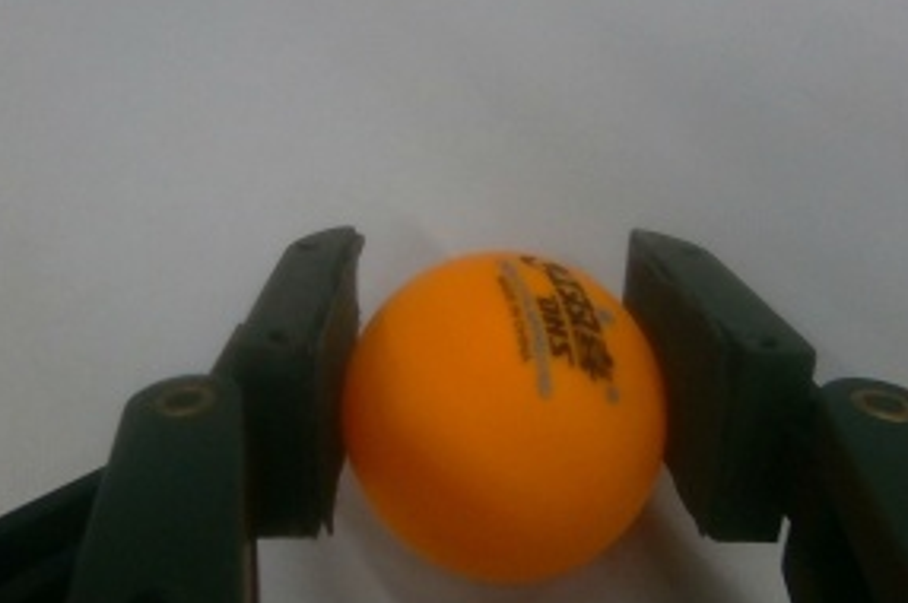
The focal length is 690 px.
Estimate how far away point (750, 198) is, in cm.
12.3
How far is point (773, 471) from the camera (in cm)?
7.1
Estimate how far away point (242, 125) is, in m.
0.137
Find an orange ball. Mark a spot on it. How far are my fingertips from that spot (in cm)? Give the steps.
Where the fingertips would meet: at (481, 287), depth ≈ 11.2 cm
Orange ball: at (506, 401), depth ≈ 6.0 cm
Ahead = object depth - fingertip depth = 6.0 - 11.2 = -5.2 cm
Right of the fingertips ≈ -0.2 cm
Down from the fingertips ≈ 0.6 cm
Total distance = √(ahead² + right² + down²) = √((-5.2)² + (-0.2)² + 0.6²) = 5.2 cm
